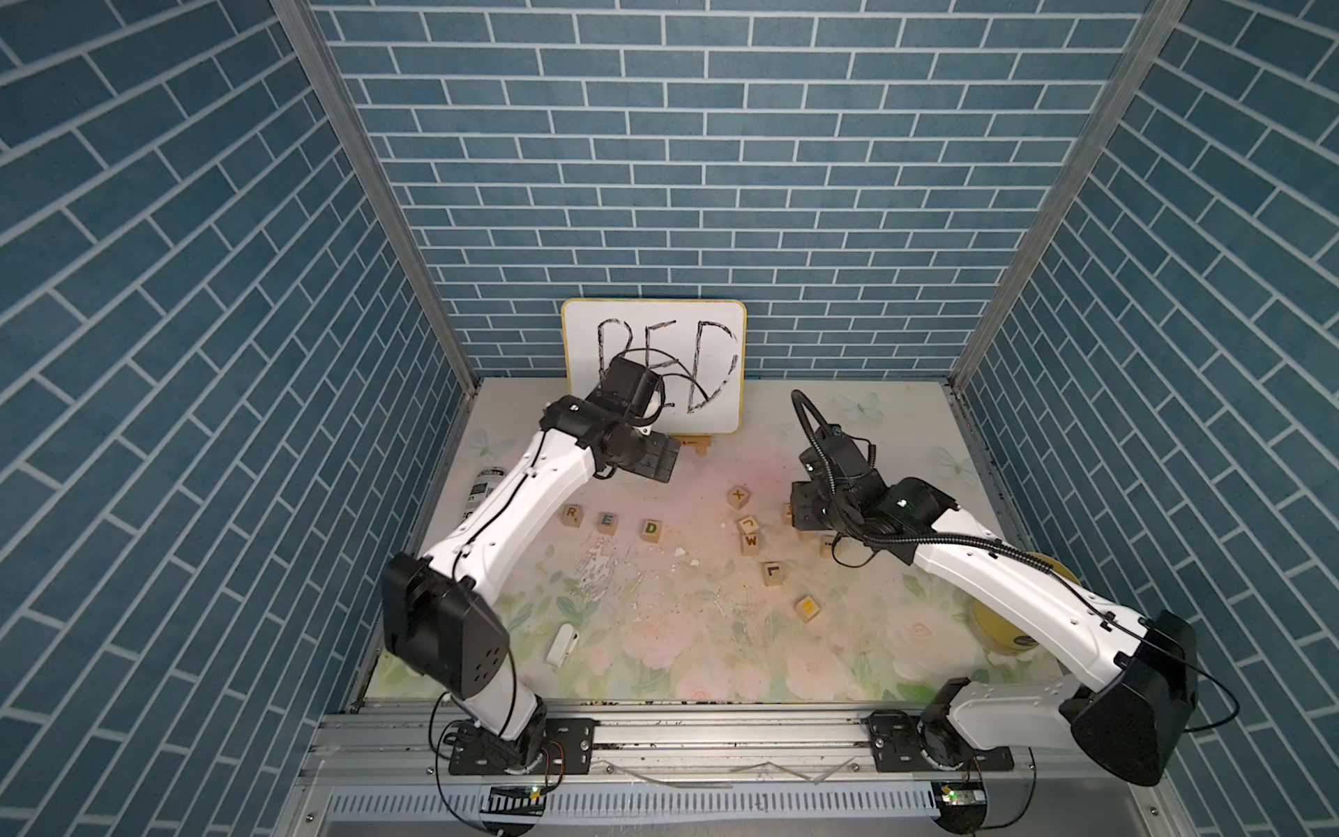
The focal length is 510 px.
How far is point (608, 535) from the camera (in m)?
0.975
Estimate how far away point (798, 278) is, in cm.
105.4
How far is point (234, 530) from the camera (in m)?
0.625
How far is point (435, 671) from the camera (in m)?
0.457
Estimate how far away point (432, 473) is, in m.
1.115
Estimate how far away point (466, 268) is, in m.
1.036
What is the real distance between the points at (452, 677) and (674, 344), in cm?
67.4
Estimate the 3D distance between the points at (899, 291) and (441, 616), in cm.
102.2
